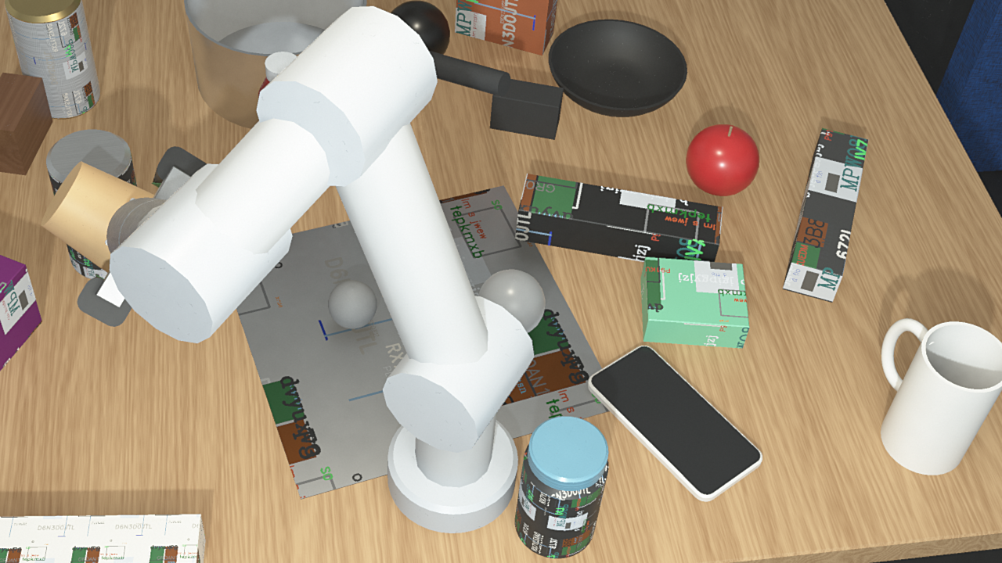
> I'm trying to tell which is farther from the camera, the bowl at 617,67 or the phone at 675,423.
the bowl
> Quick check: width of the box at 826,216?
~0.046m
> How long is the phone at 675,423 in actual size?
~0.143m
